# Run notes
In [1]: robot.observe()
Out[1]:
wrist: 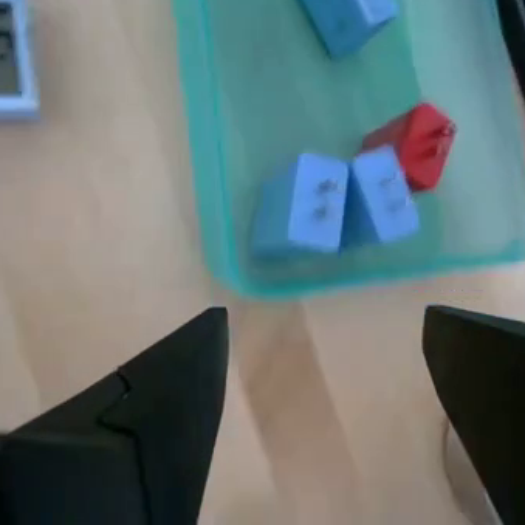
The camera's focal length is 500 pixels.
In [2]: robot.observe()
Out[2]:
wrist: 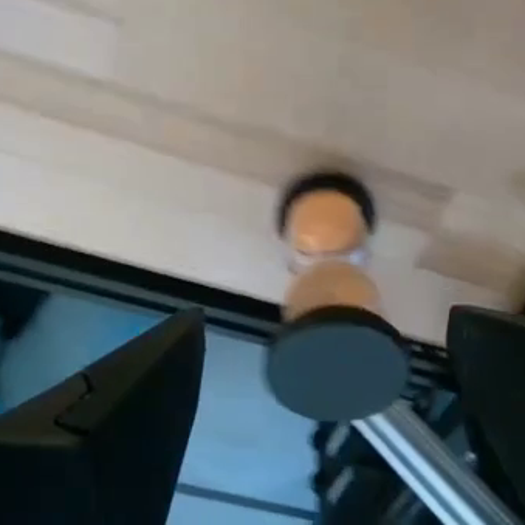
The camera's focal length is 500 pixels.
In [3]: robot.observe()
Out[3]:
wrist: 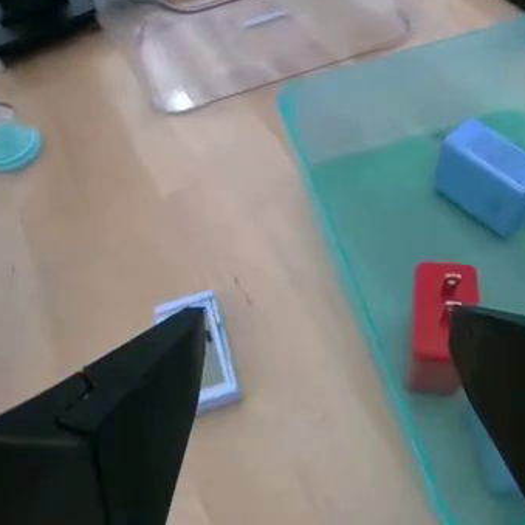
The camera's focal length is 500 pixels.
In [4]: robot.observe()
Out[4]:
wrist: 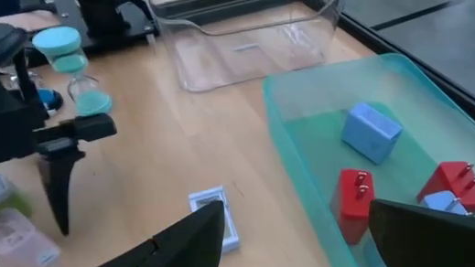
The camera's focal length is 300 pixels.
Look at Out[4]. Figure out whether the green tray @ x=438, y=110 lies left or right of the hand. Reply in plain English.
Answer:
Easy: right.
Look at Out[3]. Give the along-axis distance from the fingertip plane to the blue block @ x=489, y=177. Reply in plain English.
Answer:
Around 17.7 cm to go.
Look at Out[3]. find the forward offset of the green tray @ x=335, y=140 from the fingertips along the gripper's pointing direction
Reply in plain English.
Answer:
Approx. 25.3 cm.
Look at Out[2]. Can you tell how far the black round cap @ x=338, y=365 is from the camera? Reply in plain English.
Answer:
The depth is 15.7 cm.
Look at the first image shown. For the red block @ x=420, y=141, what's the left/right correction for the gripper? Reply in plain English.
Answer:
Around 6.1 cm to the right.
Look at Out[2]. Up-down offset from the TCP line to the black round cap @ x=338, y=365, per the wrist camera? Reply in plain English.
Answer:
Around 3.4 cm down, I think.
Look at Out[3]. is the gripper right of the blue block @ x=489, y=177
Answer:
No
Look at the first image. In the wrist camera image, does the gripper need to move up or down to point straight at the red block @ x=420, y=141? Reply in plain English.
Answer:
Up in the wrist-cam view.
